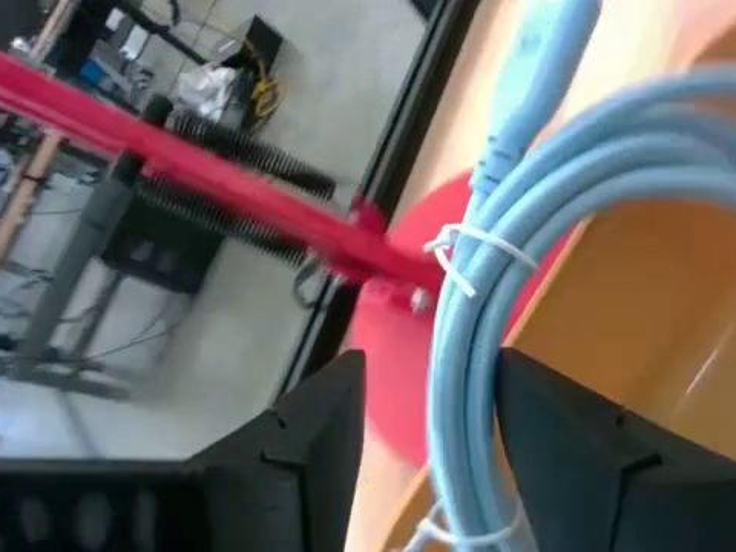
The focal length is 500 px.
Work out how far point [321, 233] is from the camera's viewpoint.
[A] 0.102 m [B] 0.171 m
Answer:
[B] 0.171 m
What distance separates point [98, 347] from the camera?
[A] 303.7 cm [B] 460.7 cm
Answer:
[A] 303.7 cm
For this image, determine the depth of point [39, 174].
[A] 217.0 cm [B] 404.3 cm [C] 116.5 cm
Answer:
[A] 217.0 cm
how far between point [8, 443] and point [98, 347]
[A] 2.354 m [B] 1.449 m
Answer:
[B] 1.449 m
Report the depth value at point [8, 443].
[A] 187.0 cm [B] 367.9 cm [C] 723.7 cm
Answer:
[B] 367.9 cm
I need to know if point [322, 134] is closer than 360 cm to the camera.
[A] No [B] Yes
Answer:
[B] Yes
